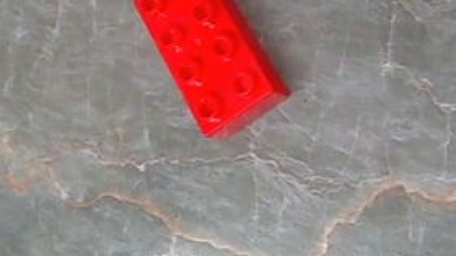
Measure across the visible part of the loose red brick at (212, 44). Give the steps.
Physical size: about 3.4 cm
Endpoints: (170, 70), (248, 23)
Size in pixels = sqrt((248 - 170)^2 + (70 - 23)^2) = 91 px
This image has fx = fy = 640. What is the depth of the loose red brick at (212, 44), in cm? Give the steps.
Depth = focal length * physical size / size in pixels = 640 * 3.4 / 91 = 23.9 cm
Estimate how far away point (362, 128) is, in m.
0.232
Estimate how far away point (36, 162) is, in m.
0.280
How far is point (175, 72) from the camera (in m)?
0.239
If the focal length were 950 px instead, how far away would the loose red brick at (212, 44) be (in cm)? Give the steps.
Depth = focal length * physical size / size in pixels = 950 * 3.4 / 91 = 35.5 cm
